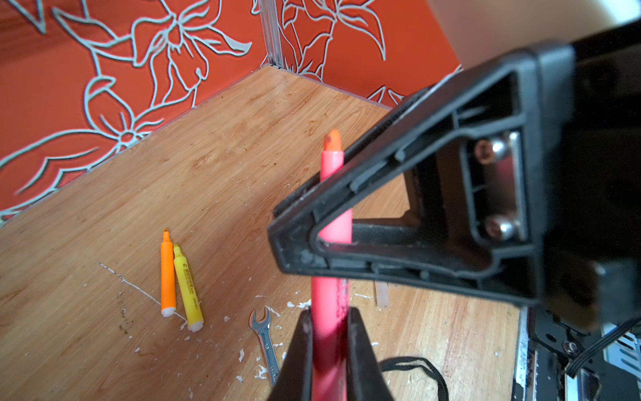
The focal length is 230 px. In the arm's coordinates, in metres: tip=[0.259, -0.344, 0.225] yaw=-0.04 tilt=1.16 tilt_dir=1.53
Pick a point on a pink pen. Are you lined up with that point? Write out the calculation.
Pink pen: at (330, 290)
Going straight down, the gripper lands at: (324, 323)
Gap right in the picture ~ 0.002 m
Gap up in the picture ~ 0.006 m
Picture right, in the arm's axes = (cos(yaw), sin(yaw)) = (cos(-0.04), sin(-0.04)) = (0.999, -0.040)
Picture up, in the arm's axes = (-sin(yaw), cos(yaw)) = (0.040, 0.999)
Move = gap right * picture right + gap up * picture up = 0.002 * (0.999, -0.040) + 0.006 * (0.040, 0.999) = (0.002, 0.006) m
Target = tip + move = (0.259, -0.344) + (0.002, 0.006) = (0.261, -0.338) m
Length of the move = sqrt(0.002**2 + 0.006**2) = 0.006 m
Lined up (within 0.02 m)? 0.006 < 0.02, so yes
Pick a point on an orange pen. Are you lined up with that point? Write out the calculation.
Orange pen: at (168, 281)
Going straight down, the gripper lands at: (324, 323)
Gap right in the picture ~ -0.207 m
Gap up in the picture ~ 0.088 m
Picture right, in the arm's axes = (cos(yaw), sin(yaw)) = (cos(-0.04), sin(-0.04)) = (0.999, -0.040)
Picture up, in the arm's axes = (-sin(yaw), cos(yaw)) = (0.040, 0.999)
Move = gap right * picture right + gap up * picture up = -0.207 * (0.999, -0.040) + 0.088 * (0.040, 0.999) = (-0.203, 0.096) m
Target = tip + move = (0.259, -0.344) + (-0.203, 0.096) = (0.056, -0.248) m
Length of the move = sqrt((-0.203)**2 + 0.096**2) = 0.225 m
Lined up (within 0.02 m)? 0.225 >= 0.02, so no
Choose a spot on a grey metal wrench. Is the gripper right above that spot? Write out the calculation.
Grey metal wrench: at (259, 326)
Going straight down, the gripper lands at: (324, 323)
Gap right in the picture ~ -0.081 m
Gap up in the picture ~ 0.040 m
Picture right, in the arm's axes = (cos(yaw), sin(yaw)) = (cos(-0.04), sin(-0.04)) = (0.999, -0.040)
Picture up, in the arm's axes = (-sin(yaw), cos(yaw)) = (0.040, 0.999)
Move = gap right * picture right + gap up * picture up = -0.081 * (0.999, -0.040) + 0.040 * (0.040, 0.999) = (-0.079, 0.043) m
Target = tip + move = (0.259, -0.344) + (-0.079, 0.043) = (0.180, -0.301) m
Length of the move = sqrt((-0.079)**2 + 0.043**2) = 0.090 m
Lined up (within 0.02 m)? 0.090 >= 0.02, so no
